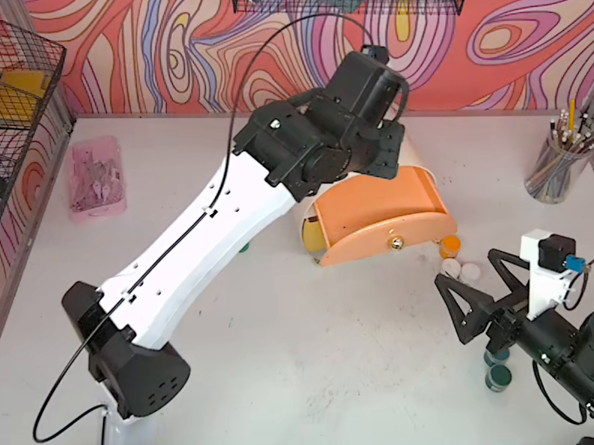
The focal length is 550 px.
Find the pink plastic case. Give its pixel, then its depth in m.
(95, 181), 1.091 m
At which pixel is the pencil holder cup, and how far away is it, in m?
(572, 136), 0.968 m
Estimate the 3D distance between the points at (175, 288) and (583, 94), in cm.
110.6
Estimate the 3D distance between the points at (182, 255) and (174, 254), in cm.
0.7
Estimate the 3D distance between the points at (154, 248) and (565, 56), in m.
1.011
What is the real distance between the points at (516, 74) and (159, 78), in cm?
76.9
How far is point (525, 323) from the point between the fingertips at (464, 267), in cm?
10.6
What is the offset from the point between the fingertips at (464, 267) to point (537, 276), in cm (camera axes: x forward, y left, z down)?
-10.5, -4.7, -0.9
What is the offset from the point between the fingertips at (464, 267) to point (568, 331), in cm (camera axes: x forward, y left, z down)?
-10.1, -8.3, 5.1
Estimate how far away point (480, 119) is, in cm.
124.8
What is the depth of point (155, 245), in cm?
47.5
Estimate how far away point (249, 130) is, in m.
0.495
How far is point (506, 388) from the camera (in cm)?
84.1
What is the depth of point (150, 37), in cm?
111.2
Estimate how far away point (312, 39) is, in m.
1.125
